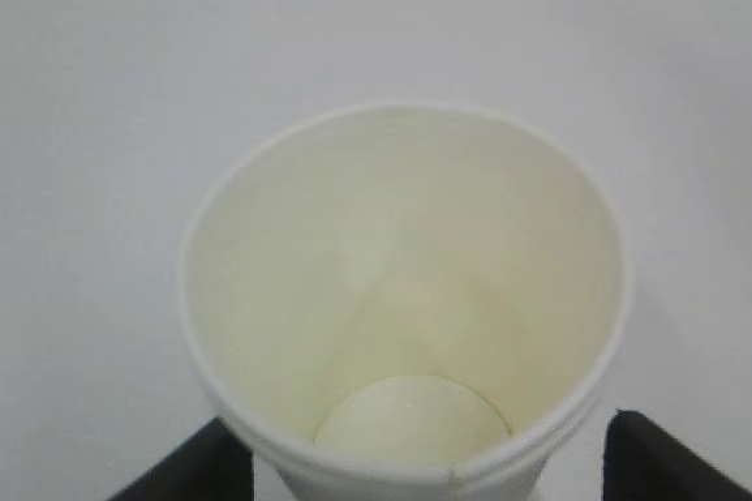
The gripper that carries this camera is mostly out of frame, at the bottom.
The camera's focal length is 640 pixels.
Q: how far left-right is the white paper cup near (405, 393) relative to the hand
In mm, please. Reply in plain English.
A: I'd say 6 millimetres to the left.
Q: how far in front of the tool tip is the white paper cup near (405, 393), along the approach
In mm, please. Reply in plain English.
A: About 55 millimetres.
